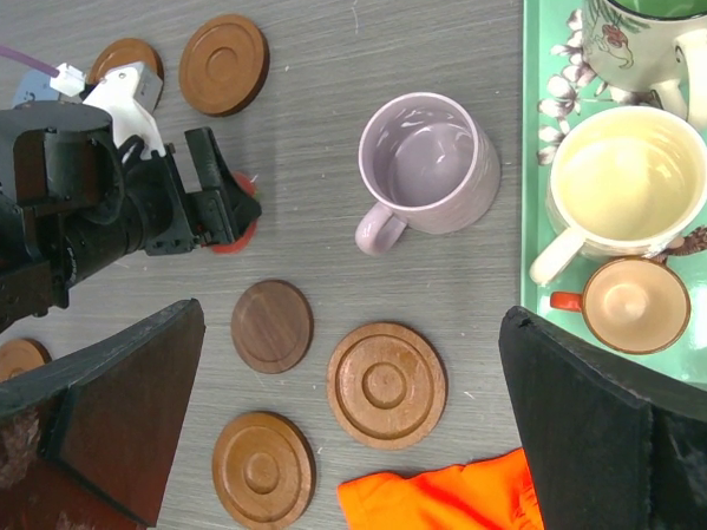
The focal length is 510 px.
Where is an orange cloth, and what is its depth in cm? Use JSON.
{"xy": [477, 495], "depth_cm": 40.7}
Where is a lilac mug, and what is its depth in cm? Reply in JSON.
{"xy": [429, 163], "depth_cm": 45.4}
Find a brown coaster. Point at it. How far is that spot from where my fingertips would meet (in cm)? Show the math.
Where the fingertips would meet: pixel (348, 315), depth ≈ 14.9 cm
Brown coaster: pixel (387, 385), depth ≈ 44.7 cm
Forward = object depth − fingertip depth = 44.7 − 14.9 = 29.8 cm
Right of the fingertips ≈ 2.9 cm
Down from the fingertips ≈ 9.8 cm
Straight-line distance = √(forward² + right² + down²) = √(29.8² + 2.9² + 9.8²) = 31.5 cm
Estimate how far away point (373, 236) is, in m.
0.394
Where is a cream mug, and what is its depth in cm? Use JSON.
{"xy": [630, 176], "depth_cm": 39.0}
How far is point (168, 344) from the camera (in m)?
0.122
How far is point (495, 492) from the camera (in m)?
0.402
